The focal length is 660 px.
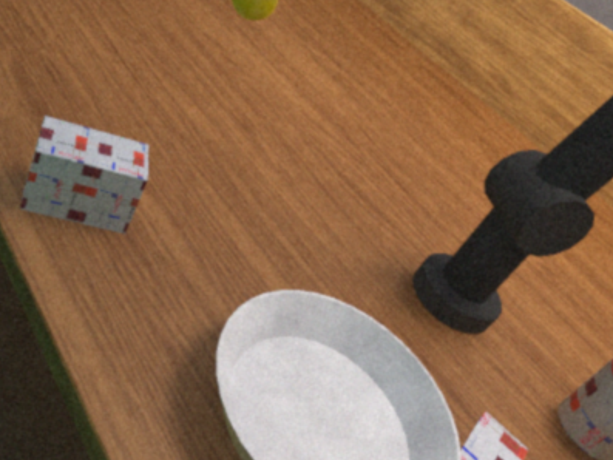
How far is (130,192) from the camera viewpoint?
2.135ft

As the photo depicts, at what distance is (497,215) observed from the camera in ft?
2.585

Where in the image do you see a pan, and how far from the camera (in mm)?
[342, 425], 642 mm

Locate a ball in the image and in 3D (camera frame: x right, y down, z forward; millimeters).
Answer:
(255, 0), at (-42, -188, 521)

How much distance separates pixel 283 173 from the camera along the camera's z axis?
36.37 inches

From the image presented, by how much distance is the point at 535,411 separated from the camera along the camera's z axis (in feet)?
2.631

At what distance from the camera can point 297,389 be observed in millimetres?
646

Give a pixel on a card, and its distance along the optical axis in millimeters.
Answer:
(493,454), 717 millimeters

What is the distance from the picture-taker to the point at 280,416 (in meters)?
0.614
